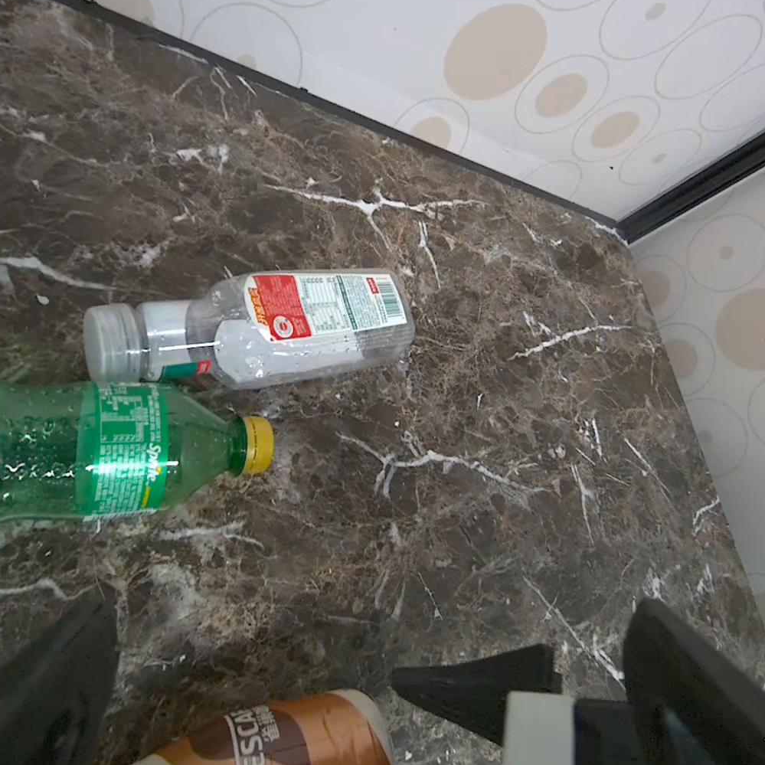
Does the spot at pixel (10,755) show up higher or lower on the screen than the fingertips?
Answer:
lower
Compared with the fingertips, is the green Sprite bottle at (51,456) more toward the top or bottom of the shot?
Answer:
top
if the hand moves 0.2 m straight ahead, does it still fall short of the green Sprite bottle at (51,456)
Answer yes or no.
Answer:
no
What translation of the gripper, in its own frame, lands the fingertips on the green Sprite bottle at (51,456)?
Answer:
left 0.133 m; down 0.051 m; forward 0.110 m
